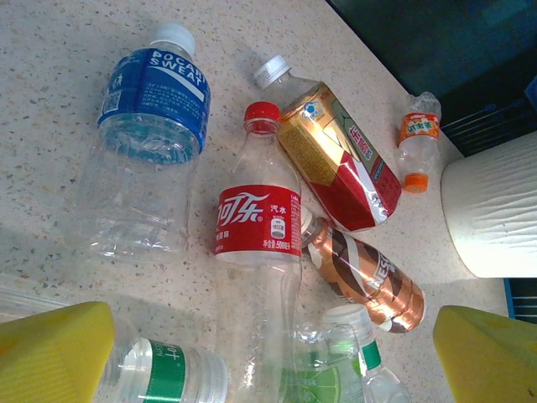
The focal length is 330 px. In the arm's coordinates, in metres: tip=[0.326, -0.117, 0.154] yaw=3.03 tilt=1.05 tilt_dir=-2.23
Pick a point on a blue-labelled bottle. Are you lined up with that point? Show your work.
Blue-labelled bottle: pixel (114, 214)
Where the gripper would land if it went straight down: (114, 321)
Offset right in the image ≈ -0.025 m
Offset up in the image ≈ 0.049 m
Image right, in the arm's axes = (cos(yaw), sin(yaw)) = (cos(3.03), sin(3.03)) = (-0.994, 0.111)
Image up, in the arm's axes = (-sin(yaw), cos(yaw)) = (-0.111, -0.994)
Move = offset right × image right + offset up × image up = -0.025 × (-0.994, 0.111) + 0.049 × (-0.111, -0.994) = (0.019, -0.051) m
Target = tip + move = (0.326, -0.117) + (0.019, -0.051) = (0.345, -0.168) m
Length of the move = √(0.019² + (-0.051)²) = 0.054 m
Lined up (within 0.02 m)? 0.054 ≥ 0.02, so no
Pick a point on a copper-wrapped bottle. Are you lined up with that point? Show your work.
Copper-wrapped bottle: pixel (355, 269)
Where the gripper would land if it went straight down: (114, 321)
Offset right in the image ≈ 0.177 m
Offset up in the image ≈ 0.045 m
Image right, in the arm's axes = (cos(yaw), sin(yaw)) = (cos(3.03), sin(3.03)) = (-0.994, 0.111)
Image up, in the arm's axes = (-sin(yaw), cos(yaw)) = (-0.111, -0.994)
Move = offset right × image right + offset up × image up = 0.177 × (-0.994, 0.111) + 0.045 × (-0.111, -0.994) = (-0.181, -0.025) m
Target = tip + move = (0.326, -0.117) + (-0.181, -0.025) = (0.145, -0.142) m
Length of the move = √((-0.181)² + (-0.025)²) = 0.183 m
Lined up (within 0.02 m)? 0.183 ≥ 0.02, so no
